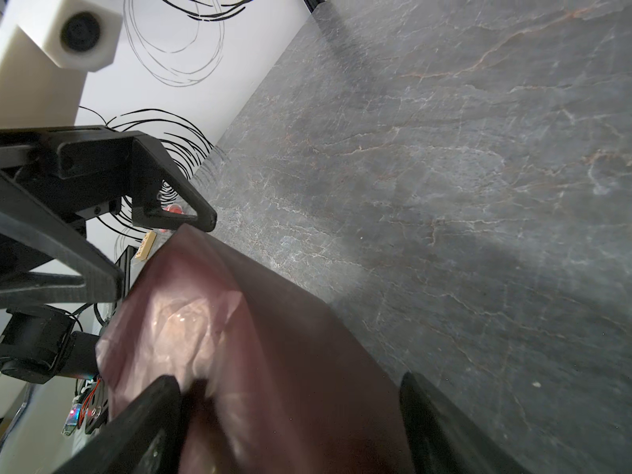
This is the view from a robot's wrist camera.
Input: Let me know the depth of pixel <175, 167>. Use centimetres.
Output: 18.0 cm
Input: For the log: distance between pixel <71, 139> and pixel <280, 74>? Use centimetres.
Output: 48.9 cm
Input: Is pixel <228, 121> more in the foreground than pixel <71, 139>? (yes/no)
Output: no
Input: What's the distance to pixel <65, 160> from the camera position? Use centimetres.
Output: 13.5 cm
